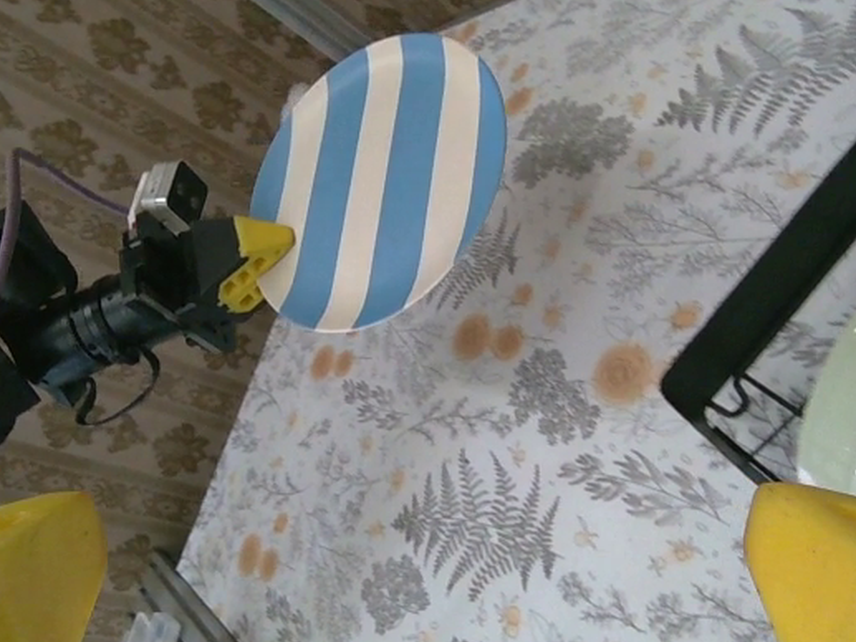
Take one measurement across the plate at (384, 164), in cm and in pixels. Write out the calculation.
Real size ≈ 19.8 cm
Edge pixels: (286, 317), (465, 49)
Apparent size = √((465 − 286)² + (317 − 49)²) = 322 px
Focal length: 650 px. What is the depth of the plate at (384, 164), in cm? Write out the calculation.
Depth = focal length × real size / apparent size = 650 × 19.8 / 322 = 40.0 cm
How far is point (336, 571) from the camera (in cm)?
53.8
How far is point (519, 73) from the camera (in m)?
0.641
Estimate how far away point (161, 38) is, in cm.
79.5
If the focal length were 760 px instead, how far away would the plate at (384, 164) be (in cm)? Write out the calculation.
Depth = focal length × real size / apparent size = 760 × 19.8 / 322 = 46.7 cm
